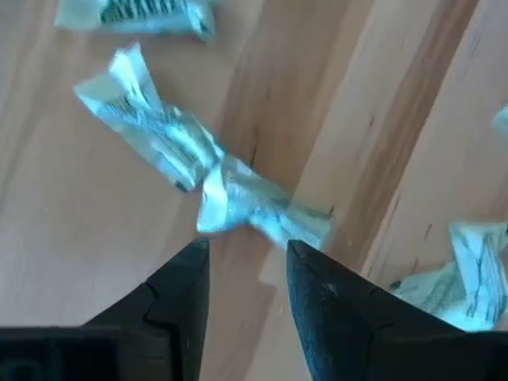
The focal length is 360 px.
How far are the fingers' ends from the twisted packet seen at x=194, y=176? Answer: roughly 1.9 inches
